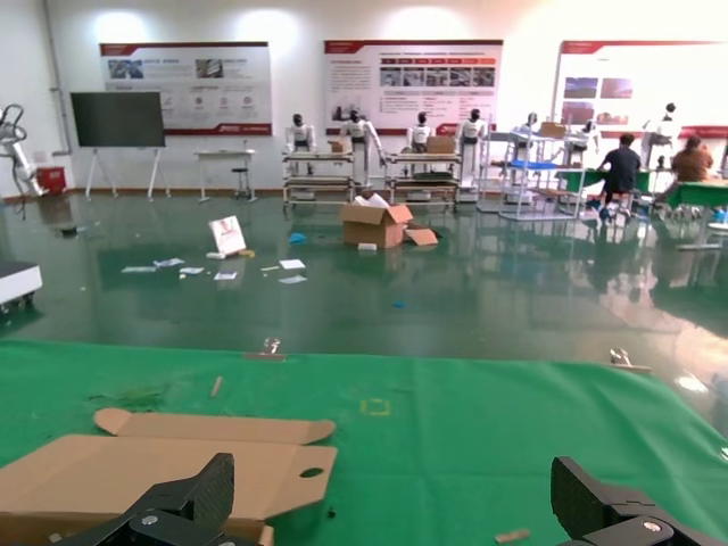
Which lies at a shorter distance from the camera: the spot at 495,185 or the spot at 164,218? The spot at 164,218.
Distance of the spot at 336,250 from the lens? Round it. Approximately 4.6 metres.
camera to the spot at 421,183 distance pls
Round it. Approximately 6.5 metres.
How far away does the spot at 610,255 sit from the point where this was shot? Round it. Approximately 4.8 metres.
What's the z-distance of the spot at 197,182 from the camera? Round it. Approximately 7.1 metres.
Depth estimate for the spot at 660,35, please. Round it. Approximately 6.0 metres.
